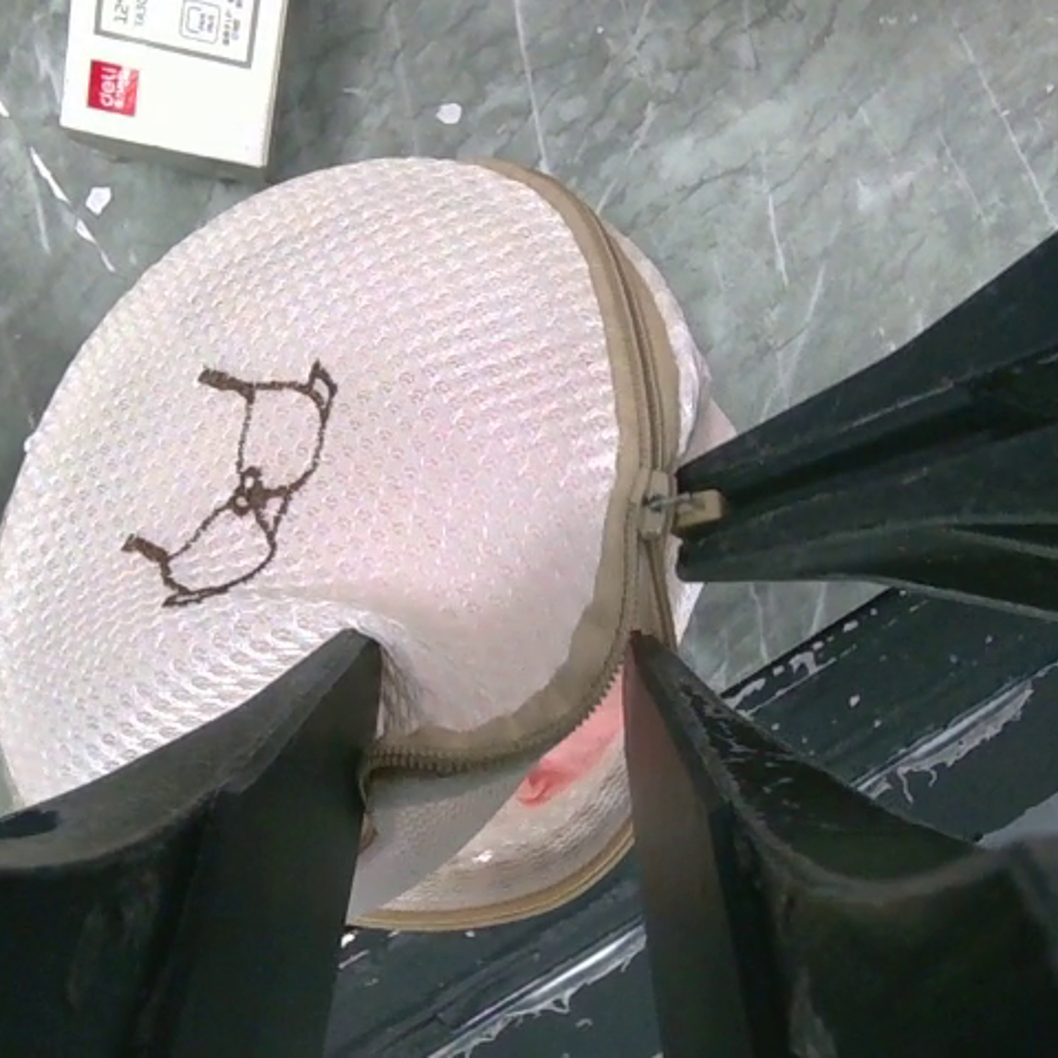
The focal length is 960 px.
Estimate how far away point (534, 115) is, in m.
0.31
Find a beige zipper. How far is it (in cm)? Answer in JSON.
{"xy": [512, 739], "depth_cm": 13.2}
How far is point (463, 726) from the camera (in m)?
0.14
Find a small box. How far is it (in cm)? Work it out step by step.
Position in the image: (175, 60)
Endpoints: (64, 69), (277, 88)
Size in the image = √((277 - 64)² + (88 - 69)²) = 214 px
Actual size ≈ 5.6 cm
Distance = focal length × actual size / size in the image = 960 × 5.6 / 214 = 25.1 cm
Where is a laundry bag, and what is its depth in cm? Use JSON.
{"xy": [375, 417], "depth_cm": 16.8}
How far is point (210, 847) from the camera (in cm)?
7.5
